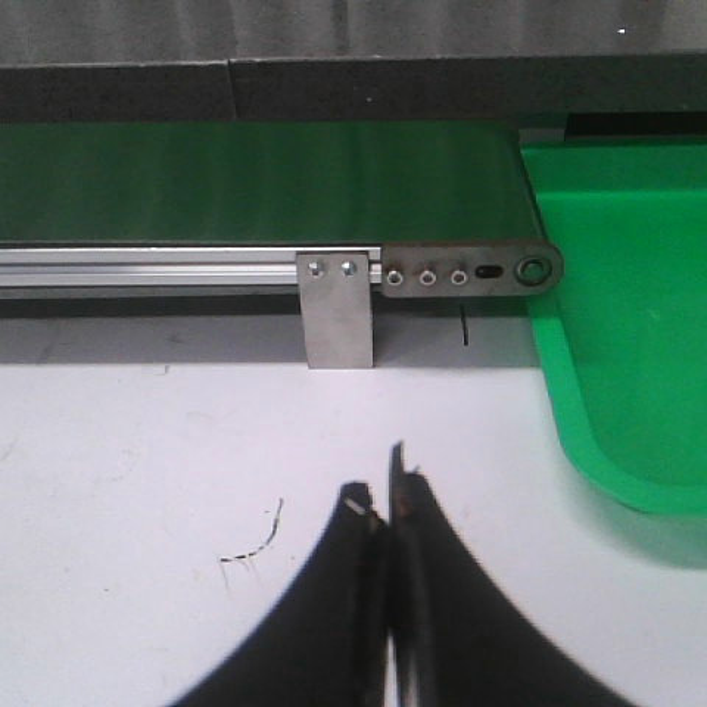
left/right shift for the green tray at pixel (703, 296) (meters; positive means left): -0.178
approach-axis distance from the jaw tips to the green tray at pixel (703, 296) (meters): 0.291
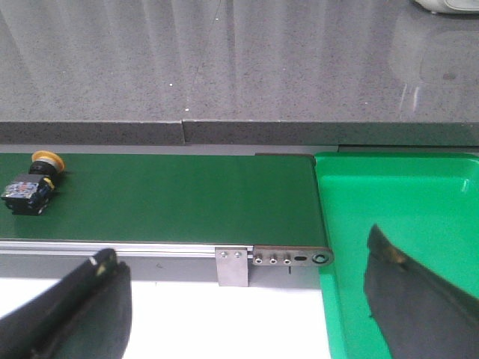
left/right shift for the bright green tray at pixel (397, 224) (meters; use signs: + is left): -0.202
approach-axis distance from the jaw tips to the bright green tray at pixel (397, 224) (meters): 0.330
